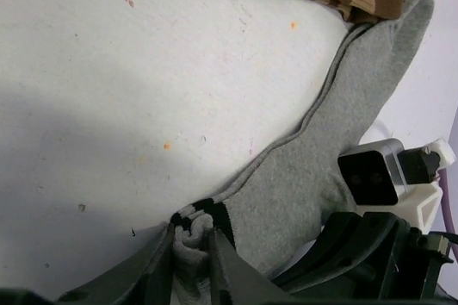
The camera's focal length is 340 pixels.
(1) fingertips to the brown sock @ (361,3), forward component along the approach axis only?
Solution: 5.5 inches
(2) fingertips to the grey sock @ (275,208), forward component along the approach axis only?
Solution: 1.5 inches
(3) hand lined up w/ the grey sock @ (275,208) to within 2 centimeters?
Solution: No
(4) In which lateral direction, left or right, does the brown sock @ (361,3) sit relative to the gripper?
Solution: Right
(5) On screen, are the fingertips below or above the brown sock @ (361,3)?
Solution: Below
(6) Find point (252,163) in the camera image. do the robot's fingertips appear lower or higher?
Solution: Lower
